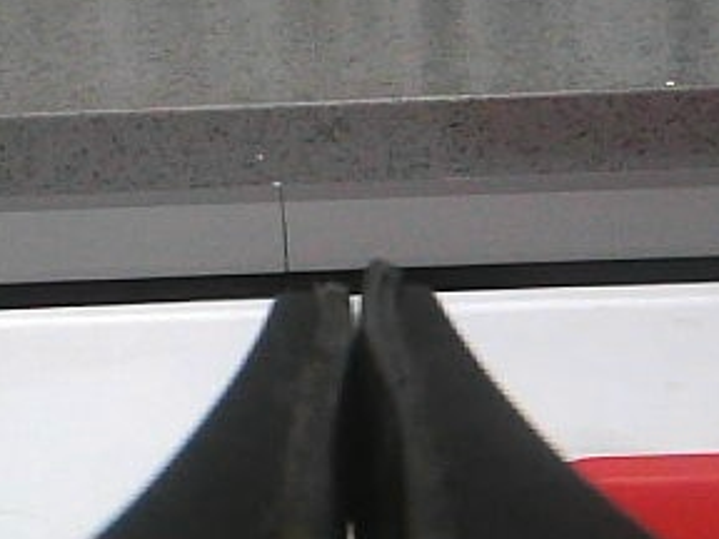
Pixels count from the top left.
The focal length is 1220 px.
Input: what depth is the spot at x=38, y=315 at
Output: Approx. 587 millimetres.
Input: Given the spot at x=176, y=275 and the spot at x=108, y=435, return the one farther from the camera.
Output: The spot at x=176, y=275.
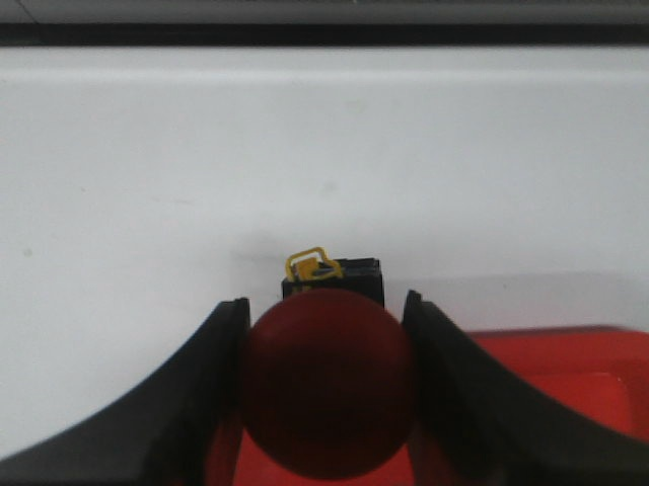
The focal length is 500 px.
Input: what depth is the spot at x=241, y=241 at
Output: Approx. 278 millimetres.
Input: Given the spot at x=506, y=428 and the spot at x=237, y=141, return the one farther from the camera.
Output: The spot at x=237, y=141.
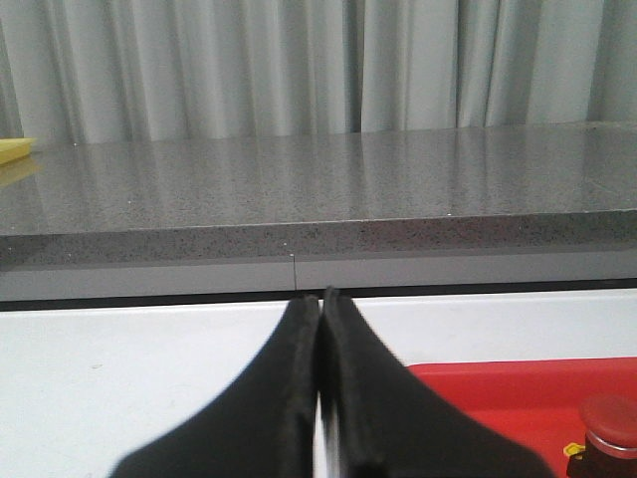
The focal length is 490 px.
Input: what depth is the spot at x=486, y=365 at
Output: Approx. 392 millimetres.
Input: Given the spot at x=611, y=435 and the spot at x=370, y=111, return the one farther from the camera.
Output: The spot at x=370, y=111.
